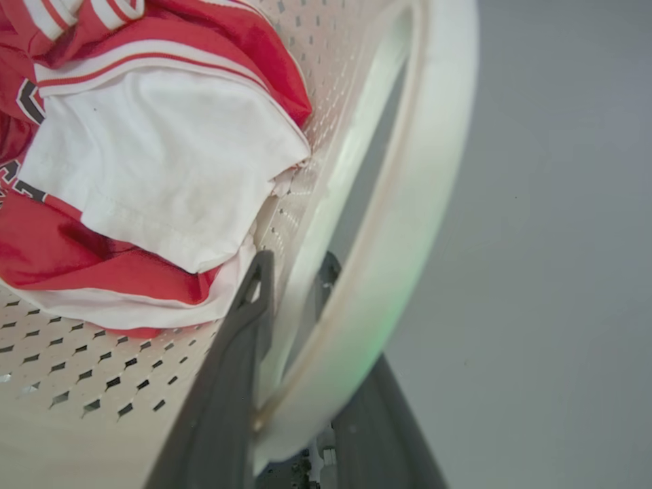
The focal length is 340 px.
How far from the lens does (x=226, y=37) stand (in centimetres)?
19.4

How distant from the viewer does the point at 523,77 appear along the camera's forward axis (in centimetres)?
41.1

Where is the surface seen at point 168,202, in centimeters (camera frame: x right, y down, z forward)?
(-9.4, -2.6, 19.1)

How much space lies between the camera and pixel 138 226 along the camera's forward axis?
0.607 ft

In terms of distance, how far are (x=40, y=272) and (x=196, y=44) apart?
0.528ft

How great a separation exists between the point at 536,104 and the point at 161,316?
0.458 meters

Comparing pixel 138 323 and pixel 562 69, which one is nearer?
pixel 138 323

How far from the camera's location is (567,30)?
16.29 inches

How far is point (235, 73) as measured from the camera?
0.185 meters

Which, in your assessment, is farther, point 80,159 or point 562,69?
point 562,69

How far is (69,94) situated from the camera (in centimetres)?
17.8

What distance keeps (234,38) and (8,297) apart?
207 mm

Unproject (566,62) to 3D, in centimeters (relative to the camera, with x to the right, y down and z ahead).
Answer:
(28.4, -21.6, 41.6)

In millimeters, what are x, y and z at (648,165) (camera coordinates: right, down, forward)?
(385, -95, 427)

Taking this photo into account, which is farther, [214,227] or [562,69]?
[562,69]

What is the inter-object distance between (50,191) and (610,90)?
575 millimetres

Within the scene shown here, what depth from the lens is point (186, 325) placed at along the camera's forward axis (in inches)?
7.75

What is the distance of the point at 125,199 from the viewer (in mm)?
181

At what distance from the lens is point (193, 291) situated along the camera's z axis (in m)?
0.199

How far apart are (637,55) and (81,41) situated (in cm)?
58.5

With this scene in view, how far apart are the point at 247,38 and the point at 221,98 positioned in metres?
0.044
